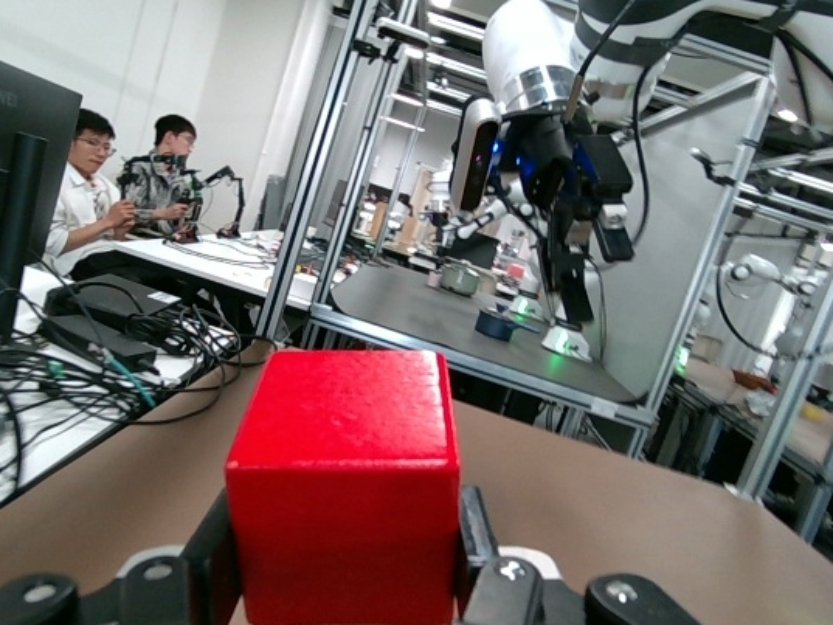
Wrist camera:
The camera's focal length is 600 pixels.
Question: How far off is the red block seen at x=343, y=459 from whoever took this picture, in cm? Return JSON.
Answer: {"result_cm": 12.2}

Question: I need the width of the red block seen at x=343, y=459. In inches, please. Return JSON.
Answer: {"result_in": 1.9}

